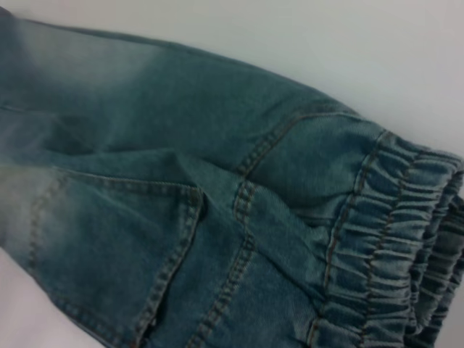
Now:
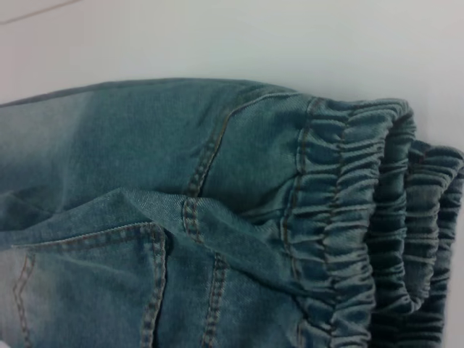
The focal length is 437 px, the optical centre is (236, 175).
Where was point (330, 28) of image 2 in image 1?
[404, 71]
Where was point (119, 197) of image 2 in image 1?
[170, 156]
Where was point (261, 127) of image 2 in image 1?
[327, 140]
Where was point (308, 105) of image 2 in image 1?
[379, 136]
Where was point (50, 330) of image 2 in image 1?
[60, 253]
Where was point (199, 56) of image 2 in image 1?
[273, 52]
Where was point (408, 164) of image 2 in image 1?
[447, 212]
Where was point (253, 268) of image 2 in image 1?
[283, 258]
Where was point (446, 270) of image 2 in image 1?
[446, 309]
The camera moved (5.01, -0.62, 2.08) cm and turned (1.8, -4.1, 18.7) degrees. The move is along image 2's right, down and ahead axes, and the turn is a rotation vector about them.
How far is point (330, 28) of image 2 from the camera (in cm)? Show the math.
Match in image 1: (404, 71)
Lens distortion: small
Corrected for the turn = (404, 71) rotated by (-1.8, 4.1, -18.7) degrees = (397, 28)
Shift in x = 397 - 330 = 67 px
Pixels from centre = 397 - 236 = 161 px
Depth = (focal length * move right - pixels from centre * move ahead) / shift = (437 * 5.01 - 161 * 2.08) / 67 = (2189.37 - 334.88) / 67 = 1854.49 / 67 = 27.7 cm
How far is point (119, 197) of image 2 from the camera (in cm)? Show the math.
Match in image 1: (170, 156)
Lens distortion: small
Corrected for the turn = (170, 156) rotated by (-1.8, 4.1, -18.7) degrees = (201, 187)
Shift in x = 201 - 119 = 82 px
Pixels from centre = 201 - 236 = -35 px
Depth = (focal length * move right - pixels from centre * move ahead) / shift = (437 * 5.01 - (-35) * 2.08) / 82 = (2189.37 - (-72.8)) / 82 = 2262.17 / 82 = 27.6 cm
